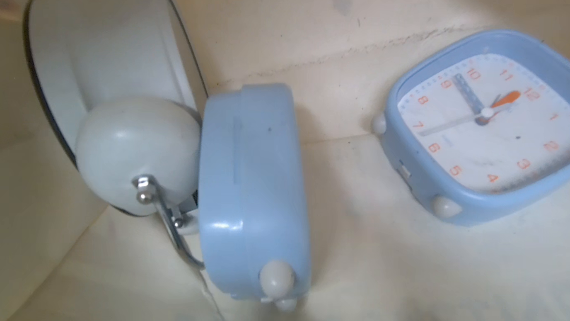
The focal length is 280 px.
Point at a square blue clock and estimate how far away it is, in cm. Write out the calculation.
Location: (500, 127)
Endpoints: (448, 47), (543, 195)
Span in the image = sqrt((543 - 448)^2 + (195 - 47)^2) = 176 px
Physical span ≈ 9.0 cm
Distance = focal length * physical span / span in the image = 280 * 9.0 / 176 = 14.3 cm
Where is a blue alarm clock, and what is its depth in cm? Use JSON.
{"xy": [254, 191], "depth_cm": 10.8}
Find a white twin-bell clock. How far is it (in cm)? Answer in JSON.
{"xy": [109, 93], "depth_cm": 12.3}
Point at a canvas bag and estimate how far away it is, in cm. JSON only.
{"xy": [414, 278], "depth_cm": 15.7}
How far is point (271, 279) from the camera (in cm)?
10.5
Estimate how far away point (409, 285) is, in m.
0.156
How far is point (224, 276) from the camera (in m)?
0.112
